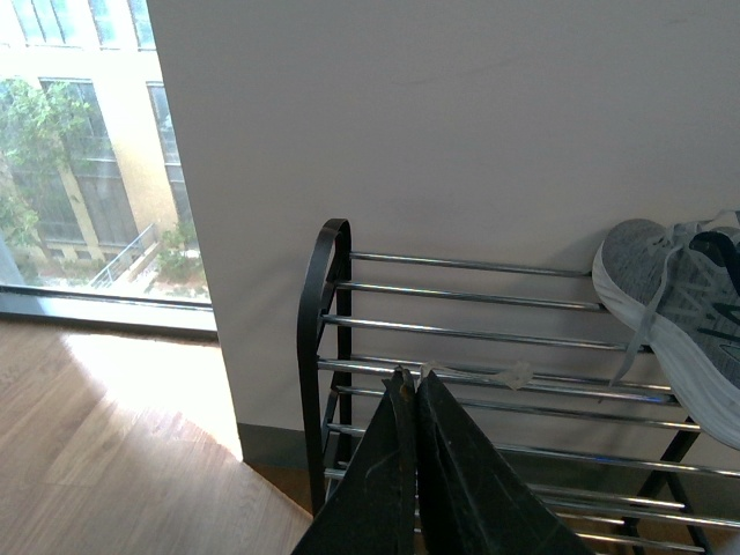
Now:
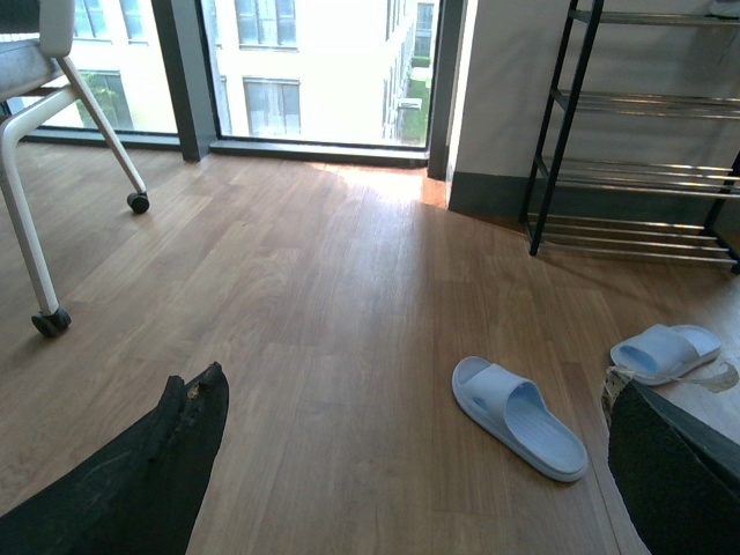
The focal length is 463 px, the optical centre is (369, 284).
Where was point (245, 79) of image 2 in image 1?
hidden
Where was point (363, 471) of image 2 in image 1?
hidden
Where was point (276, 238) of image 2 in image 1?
hidden
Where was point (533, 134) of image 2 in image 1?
hidden
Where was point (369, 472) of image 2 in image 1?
hidden
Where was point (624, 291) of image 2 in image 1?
hidden
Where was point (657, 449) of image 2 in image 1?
on the gripper
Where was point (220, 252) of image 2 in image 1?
hidden
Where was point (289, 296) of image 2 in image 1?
hidden
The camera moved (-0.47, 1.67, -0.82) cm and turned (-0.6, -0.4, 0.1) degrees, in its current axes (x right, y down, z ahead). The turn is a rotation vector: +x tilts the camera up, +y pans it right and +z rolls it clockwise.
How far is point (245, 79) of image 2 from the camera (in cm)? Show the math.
Match in image 1: hidden, so can't triangulate
Estimated depth: about 167.5 cm
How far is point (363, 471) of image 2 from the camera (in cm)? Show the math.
Match in image 1: hidden, so can't triangulate
Estimated depth: about 63.9 cm
